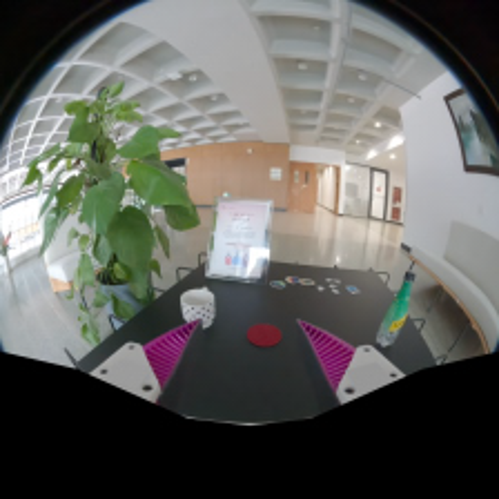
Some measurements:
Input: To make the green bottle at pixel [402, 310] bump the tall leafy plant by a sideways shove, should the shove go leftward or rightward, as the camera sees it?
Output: leftward
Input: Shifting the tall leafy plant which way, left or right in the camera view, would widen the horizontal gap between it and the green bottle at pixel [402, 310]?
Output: left
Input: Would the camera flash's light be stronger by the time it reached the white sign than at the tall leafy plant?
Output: no
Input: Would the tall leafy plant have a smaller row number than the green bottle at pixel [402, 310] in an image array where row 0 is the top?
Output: yes
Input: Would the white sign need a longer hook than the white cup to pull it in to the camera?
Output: yes
